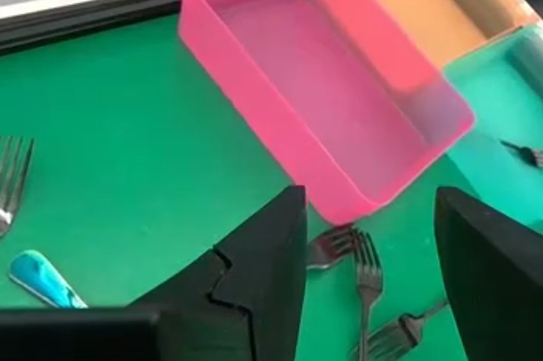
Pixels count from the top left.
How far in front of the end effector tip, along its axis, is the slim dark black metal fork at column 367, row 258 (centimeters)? approximately 25.4 cm
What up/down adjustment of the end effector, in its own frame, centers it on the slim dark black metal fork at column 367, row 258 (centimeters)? down: 19.2 cm
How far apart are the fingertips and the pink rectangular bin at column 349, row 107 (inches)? approximately 16.0 in
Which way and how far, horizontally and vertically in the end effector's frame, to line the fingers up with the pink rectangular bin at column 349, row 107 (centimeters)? right: 1.2 cm; down: 10.6 cm
